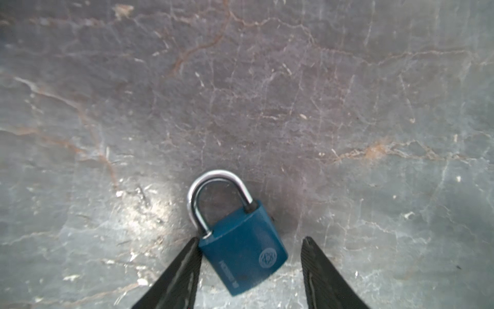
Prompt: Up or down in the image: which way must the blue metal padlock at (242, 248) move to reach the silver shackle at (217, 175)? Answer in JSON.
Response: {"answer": "up"}

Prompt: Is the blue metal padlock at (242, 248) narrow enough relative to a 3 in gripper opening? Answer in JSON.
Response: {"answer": true}

